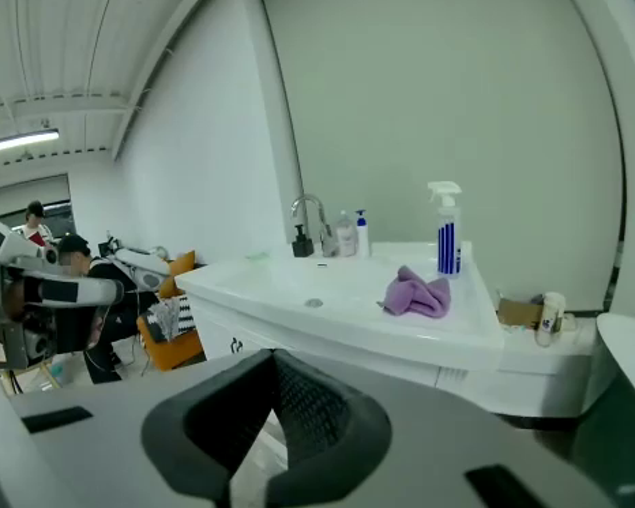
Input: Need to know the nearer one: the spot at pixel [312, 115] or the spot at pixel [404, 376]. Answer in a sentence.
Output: The spot at pixel [404, 376] sits closer.
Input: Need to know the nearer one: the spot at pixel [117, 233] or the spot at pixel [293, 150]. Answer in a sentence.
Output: The spot at pixel [293, 150] sits closer.
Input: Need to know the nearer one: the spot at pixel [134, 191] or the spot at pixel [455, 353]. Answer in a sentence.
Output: The spot at pixel [455, 353] sits closer.
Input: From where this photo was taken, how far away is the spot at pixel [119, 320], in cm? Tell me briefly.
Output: Approximately 89.7 cm.
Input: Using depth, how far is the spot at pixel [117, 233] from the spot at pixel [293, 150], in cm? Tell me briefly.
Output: Looks like 390.3 cm.
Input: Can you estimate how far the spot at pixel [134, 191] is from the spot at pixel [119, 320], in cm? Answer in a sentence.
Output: They're about 252.4 cm apart.
